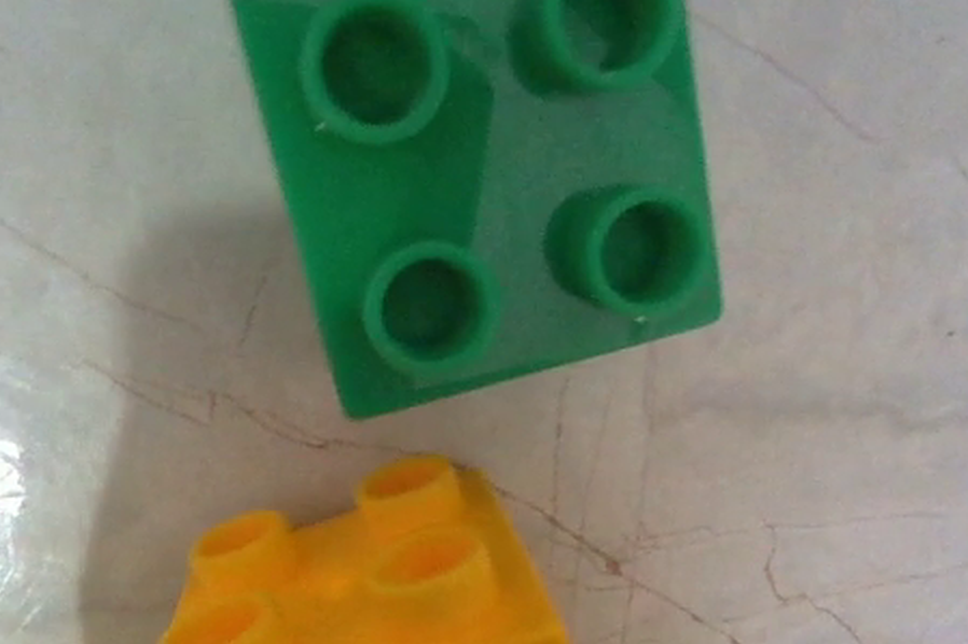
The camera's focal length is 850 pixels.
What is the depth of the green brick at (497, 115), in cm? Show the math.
Physical size ~ 3.0 cm
Opposite edges: (279, 174), (693, 62)
Size in the image = sqrt((693 - 279)**2 + (174 - 62)**2) = 429 px
Depth = focal length * physical size / size in the image = 850 * 3.0 / 429 = 5.9 cm
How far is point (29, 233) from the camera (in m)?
0.07
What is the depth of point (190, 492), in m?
0.08
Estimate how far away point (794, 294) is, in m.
0.09
